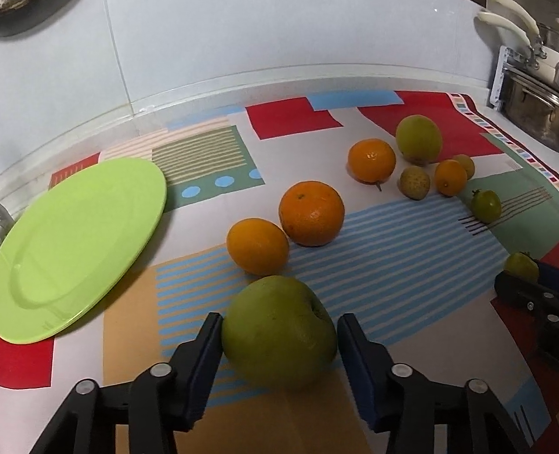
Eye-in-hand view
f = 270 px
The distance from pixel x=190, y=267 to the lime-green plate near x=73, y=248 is twelve centimetres.
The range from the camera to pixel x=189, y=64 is twenty-nine centimetres.
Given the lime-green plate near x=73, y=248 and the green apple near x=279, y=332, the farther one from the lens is the lime-green plate.
